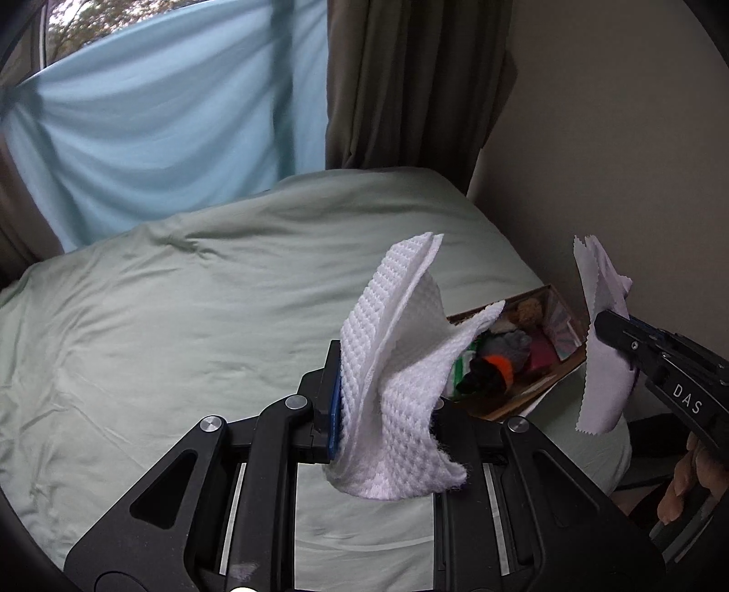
[INFO] pixel (163, 414) distance from lens (centimetres): 35.7
[INFO] pixel (351, 523) distance from lens (centimetres): 30.2
[INFO] pixel (243, 60) distance from lens (centimetres): 55.5
[INFO] pixel (390, 481) distance from lens (centimetres): 6.6
